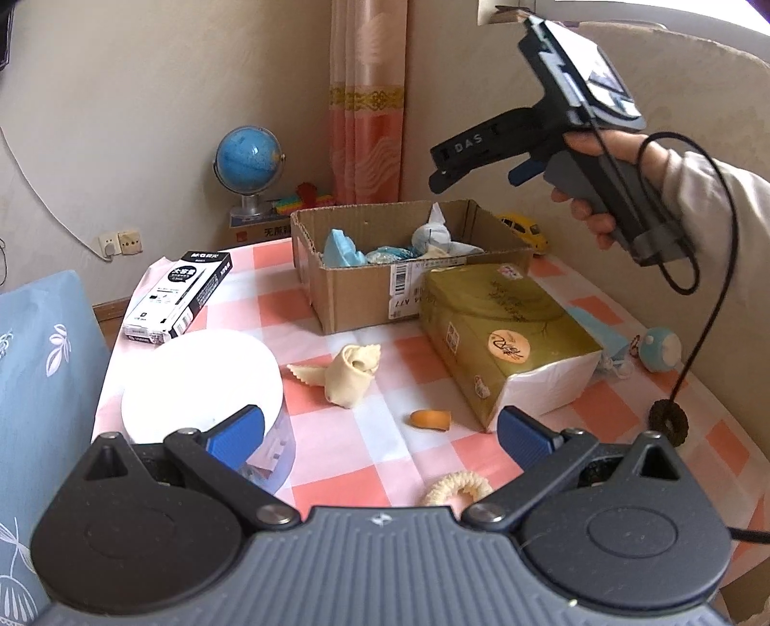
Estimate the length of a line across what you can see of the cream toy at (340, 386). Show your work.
True size ≈ 3.9 cm
Edges: (331, 359), (348, 409)
Size in the image = sqrt((348 - 331)^2 + (409 - 359)^2) = 53 px
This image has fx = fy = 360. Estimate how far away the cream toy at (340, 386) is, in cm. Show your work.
Distance from the camera = focal length * true size / size in the image = 360 * 3.9 / 53 = 26.5 cm
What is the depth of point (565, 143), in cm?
19.6
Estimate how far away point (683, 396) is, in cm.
26.0
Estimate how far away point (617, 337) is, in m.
0.280
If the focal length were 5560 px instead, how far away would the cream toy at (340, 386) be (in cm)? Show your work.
Distance from the camera = focal length * true size / size in the image = 5560 * 3.9 / 53 = 409.1 cm
